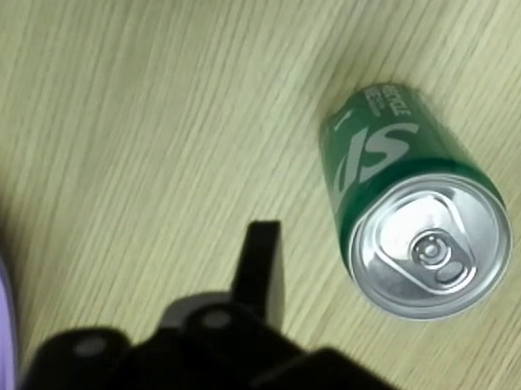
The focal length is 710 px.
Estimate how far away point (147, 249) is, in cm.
33.6
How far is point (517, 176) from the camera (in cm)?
33.8
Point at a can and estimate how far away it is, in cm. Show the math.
Pixel: (423, 228)
Opposite edges: (342, 257), (469, 155)
Apparent size = sqrt((469 - 342)^2 + (257 - 155)^2) = 163 px
Physical size: about 5.3 cm
Distance = focal length * physical size / apparent size = 710 * 5.3 / 163 = 23.1 cm
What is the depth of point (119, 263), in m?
0.337
